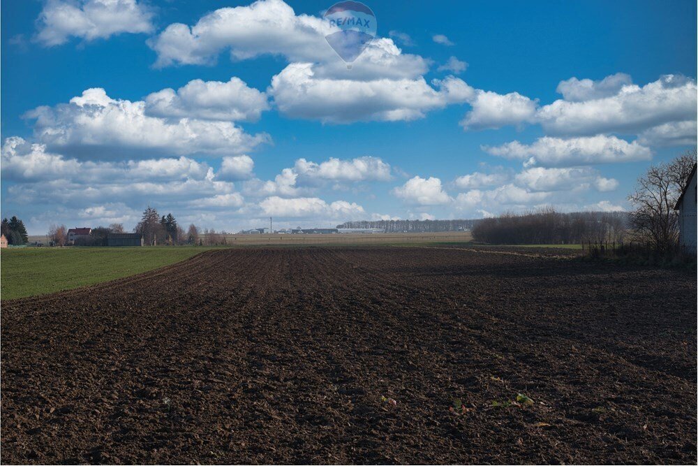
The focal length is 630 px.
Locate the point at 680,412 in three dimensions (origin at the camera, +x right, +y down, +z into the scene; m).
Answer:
(4.50, 2.43, 8.61)

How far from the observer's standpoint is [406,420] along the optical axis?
844cm

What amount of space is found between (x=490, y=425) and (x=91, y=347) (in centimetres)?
953

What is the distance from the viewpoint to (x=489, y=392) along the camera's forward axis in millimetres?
9758

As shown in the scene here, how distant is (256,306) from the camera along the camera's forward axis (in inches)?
846

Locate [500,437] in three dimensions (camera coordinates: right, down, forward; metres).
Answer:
(1.85, 2.49, 7.73)

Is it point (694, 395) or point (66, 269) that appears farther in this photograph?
point (66, 269)

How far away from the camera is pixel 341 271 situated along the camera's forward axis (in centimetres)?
3941

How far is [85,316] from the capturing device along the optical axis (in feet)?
63.4

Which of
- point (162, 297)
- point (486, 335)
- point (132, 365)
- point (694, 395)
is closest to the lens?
point (694, 395)

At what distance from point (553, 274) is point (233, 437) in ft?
91.6

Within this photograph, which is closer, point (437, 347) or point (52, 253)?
point (437, 347)

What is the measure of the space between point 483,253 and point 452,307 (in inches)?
1840

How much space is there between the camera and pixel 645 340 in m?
13.9

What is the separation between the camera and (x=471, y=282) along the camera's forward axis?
29.4 meters

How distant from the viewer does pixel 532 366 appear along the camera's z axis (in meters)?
11.6

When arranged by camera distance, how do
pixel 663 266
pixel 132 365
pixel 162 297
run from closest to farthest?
1. pixel 132 365
2. pixel 162 297
3. pixel 663 266

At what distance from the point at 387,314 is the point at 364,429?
1094 cm

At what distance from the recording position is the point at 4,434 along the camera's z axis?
7969 millimetres

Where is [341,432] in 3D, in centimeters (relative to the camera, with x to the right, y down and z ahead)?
(-9, 249, 793)

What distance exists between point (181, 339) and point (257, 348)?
2451 millimetres

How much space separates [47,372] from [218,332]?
4.92 metres
